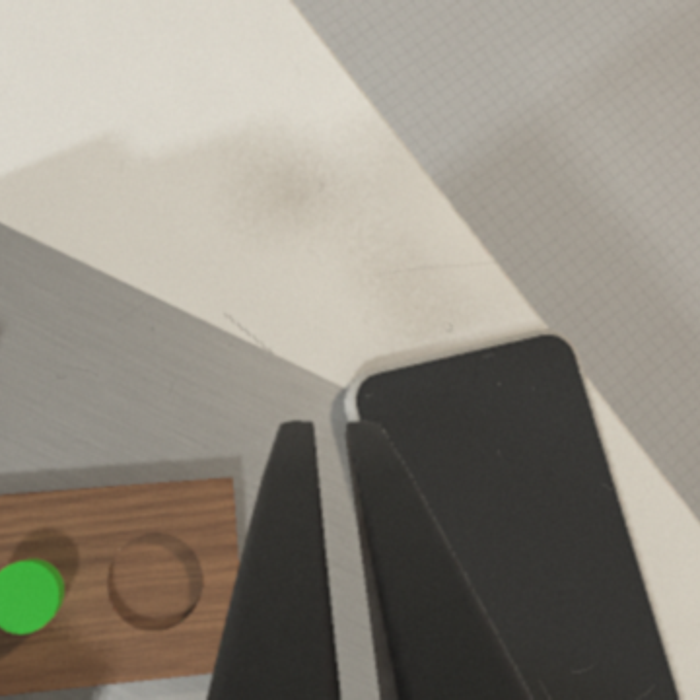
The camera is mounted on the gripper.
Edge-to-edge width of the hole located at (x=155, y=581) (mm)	27
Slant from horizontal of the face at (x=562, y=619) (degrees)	0
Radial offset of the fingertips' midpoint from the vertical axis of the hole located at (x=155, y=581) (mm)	44
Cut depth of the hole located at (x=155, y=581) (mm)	5
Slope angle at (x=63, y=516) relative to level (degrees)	0
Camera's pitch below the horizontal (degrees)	74
